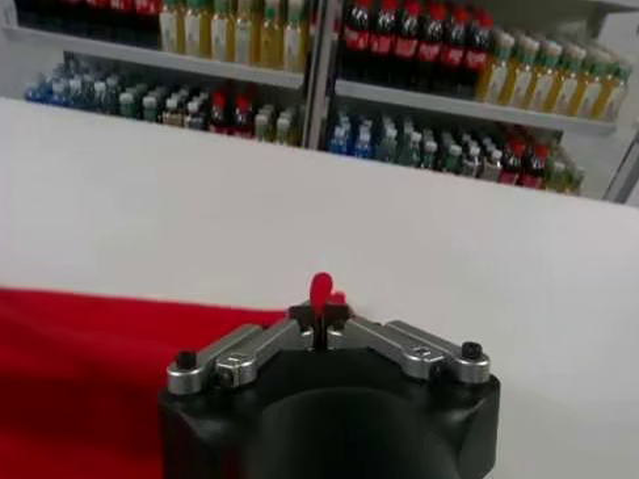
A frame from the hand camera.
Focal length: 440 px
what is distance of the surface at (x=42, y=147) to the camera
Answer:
That's 49.5 cm.
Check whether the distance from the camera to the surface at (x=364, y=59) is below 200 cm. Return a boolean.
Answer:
true
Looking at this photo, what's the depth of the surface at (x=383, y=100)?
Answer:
131.0 cm, roughly.
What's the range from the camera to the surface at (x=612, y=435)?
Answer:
Looks like 26.9 cm.
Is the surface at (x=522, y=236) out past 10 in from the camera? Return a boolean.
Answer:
true
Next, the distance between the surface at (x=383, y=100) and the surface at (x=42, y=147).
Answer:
~100.9 cm
